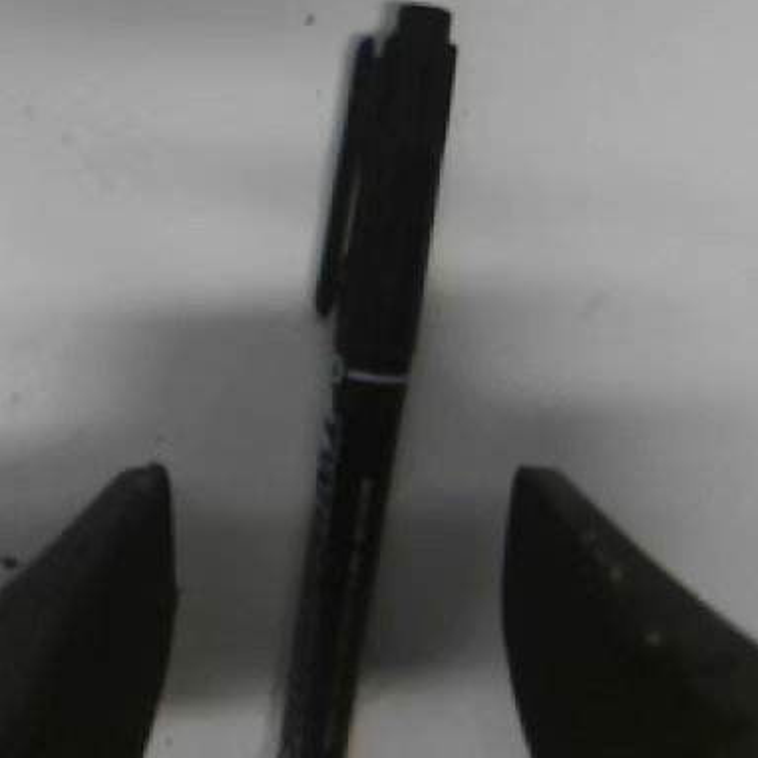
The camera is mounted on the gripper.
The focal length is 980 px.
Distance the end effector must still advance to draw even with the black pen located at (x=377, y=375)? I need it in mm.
approximately 19mm
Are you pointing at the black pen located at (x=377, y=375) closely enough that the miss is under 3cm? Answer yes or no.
yes
